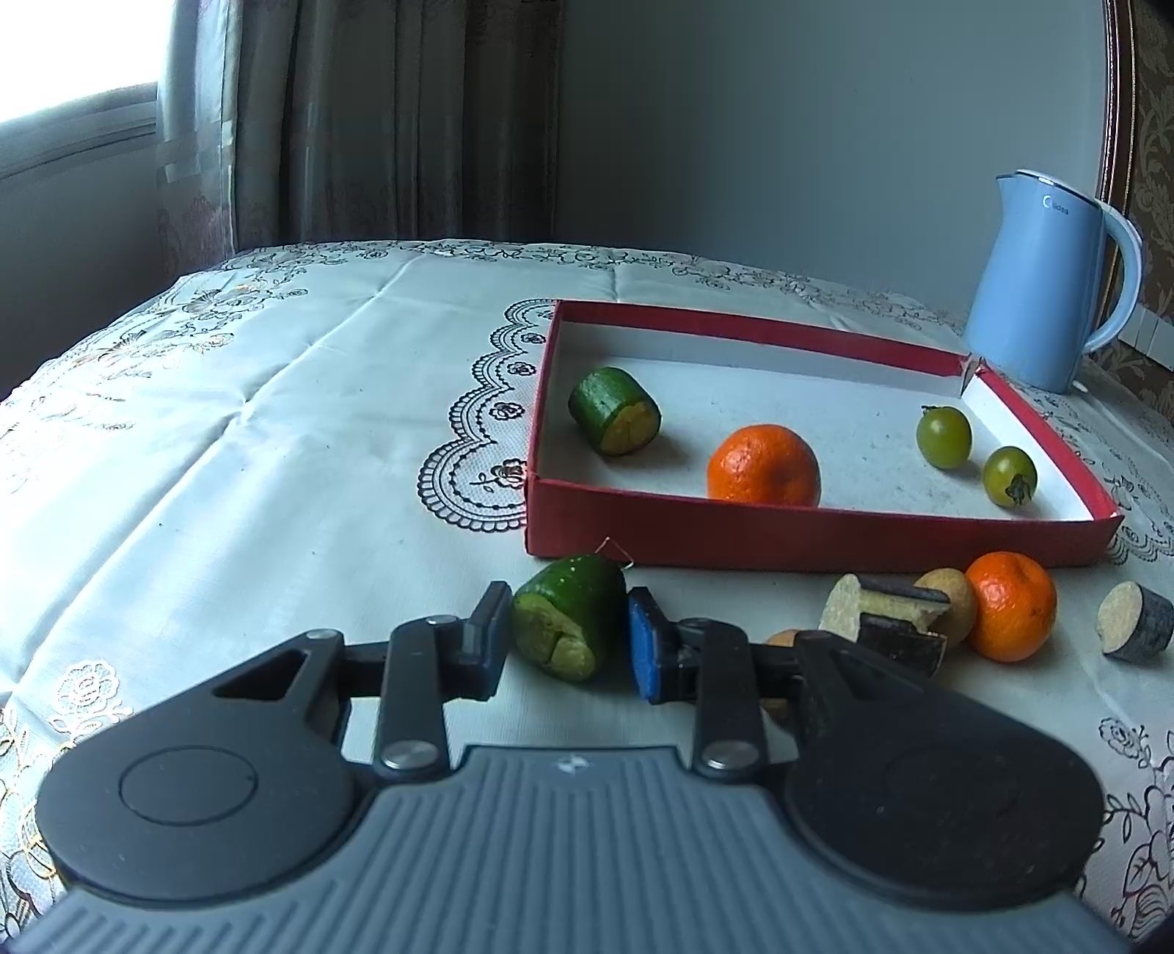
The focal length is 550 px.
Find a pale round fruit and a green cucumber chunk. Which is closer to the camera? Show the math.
Pale round fruit: pixel (959, 605), depth ≈ 14.7 cm
Green cucumber chunk: pixel (615, 412), depth ≈ 22.9 cm
Compare the depths: 14.7 < 22.9
Answer: pale round fruit
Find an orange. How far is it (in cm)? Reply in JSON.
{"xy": [764, 464], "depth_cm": 18.3}
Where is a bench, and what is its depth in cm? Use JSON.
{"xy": [221, 441], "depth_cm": 23.4}
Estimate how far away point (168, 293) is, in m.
0.455
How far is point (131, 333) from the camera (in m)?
0.362
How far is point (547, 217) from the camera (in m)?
1.266
